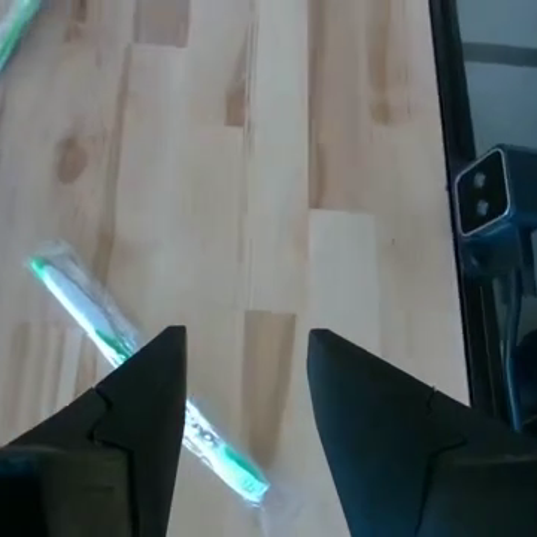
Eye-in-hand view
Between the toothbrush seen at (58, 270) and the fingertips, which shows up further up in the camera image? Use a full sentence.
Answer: The toothbrush seen at (58, 270) is further up in the camera image.
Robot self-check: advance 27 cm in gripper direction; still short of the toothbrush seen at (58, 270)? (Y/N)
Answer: N.
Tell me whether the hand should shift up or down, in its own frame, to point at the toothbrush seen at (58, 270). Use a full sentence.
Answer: For pointing at the toothbrush seen at (58, 270), the required vertical shift in the gripper frame is down.
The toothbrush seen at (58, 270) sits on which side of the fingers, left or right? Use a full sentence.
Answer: Relative to my fingers, the toothbrush seen at (58, 270) is on my left.
